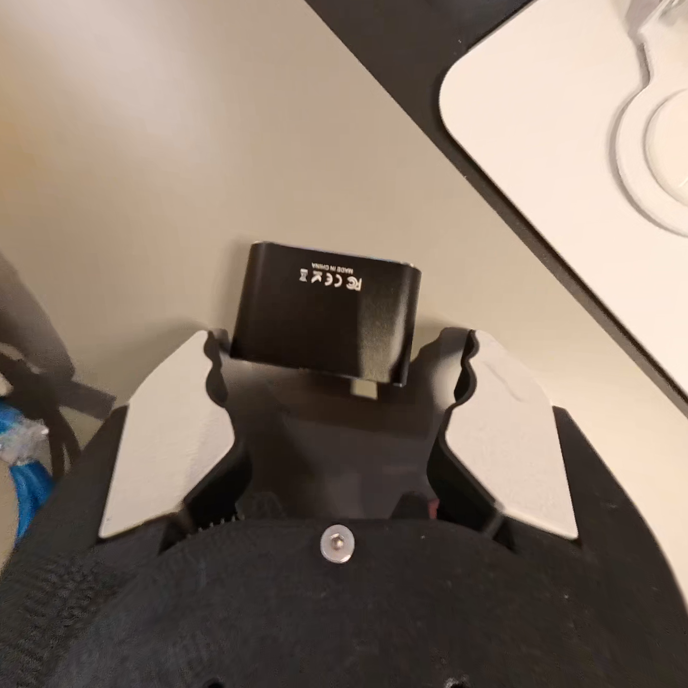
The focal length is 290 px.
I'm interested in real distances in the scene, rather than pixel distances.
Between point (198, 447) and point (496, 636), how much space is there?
0.07 meters

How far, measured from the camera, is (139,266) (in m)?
0.14

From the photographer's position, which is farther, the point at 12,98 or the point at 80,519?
the point at 12,98

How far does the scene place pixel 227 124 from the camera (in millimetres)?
149

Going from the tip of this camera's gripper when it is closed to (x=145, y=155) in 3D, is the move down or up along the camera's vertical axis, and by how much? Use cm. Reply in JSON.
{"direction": "up", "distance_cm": 8.8}

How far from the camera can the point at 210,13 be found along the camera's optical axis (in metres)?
0.15

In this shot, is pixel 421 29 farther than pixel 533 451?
Yes

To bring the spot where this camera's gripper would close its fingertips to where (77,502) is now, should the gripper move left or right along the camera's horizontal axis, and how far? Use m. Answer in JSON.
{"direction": "left", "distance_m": 0.054}

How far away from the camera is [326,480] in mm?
133

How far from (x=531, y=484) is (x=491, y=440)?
1.2 cm

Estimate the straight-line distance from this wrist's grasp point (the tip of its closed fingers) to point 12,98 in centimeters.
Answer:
20.9

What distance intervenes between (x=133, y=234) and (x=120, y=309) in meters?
0.04

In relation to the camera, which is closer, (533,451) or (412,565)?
(412,565)

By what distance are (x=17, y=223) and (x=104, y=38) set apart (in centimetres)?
10.9

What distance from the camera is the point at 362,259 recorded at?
12.0 centimetres

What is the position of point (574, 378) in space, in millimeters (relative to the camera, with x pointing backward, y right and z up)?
(-136, 109, -16)

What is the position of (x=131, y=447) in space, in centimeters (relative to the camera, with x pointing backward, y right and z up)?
(-7.1, -5.2, -2.5)

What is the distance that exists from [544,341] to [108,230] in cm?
22.0

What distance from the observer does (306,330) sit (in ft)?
0.39

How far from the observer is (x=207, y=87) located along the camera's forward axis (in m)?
0.15

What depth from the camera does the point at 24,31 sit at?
0.15m

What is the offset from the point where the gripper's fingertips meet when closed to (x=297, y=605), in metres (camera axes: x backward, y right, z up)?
(0.101, -0.006, -0.047)

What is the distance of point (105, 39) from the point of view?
0.503 ft

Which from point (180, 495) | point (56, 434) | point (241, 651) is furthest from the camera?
point (56, 434)

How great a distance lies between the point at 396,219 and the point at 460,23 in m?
0.12

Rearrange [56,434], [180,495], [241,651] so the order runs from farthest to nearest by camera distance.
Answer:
[56,434] → [180,495] → [241,651]

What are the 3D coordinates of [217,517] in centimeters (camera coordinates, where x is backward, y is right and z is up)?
(-6.9, -3.0, -4.1)
